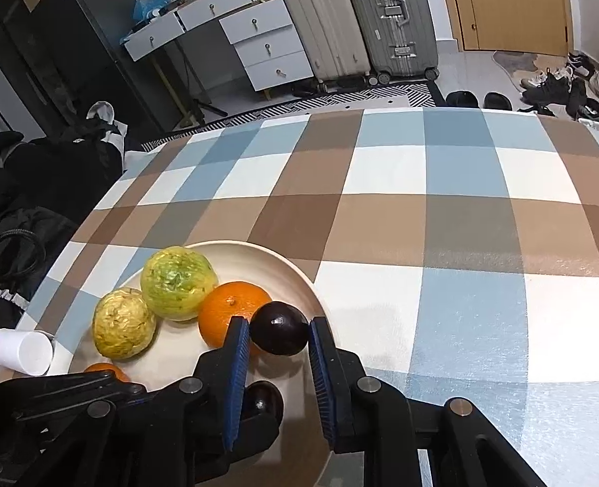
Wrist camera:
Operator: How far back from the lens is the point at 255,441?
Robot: 10.6cm
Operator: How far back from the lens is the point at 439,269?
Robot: 17.6cm
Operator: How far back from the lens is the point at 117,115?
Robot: 189.9cm
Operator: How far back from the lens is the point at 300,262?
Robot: 21.4cm
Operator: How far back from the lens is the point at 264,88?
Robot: 174.8cm
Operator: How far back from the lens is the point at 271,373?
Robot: 15.3cm
